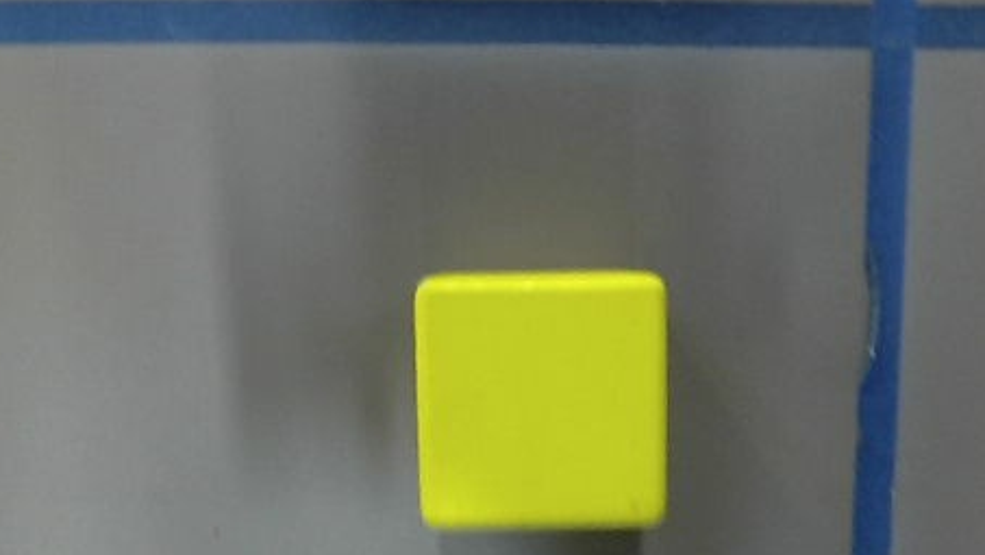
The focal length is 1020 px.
Does the width of the yellow block exceed 100 mm? No
Camera-to-yellow block range (millimeters)? ~197 mm
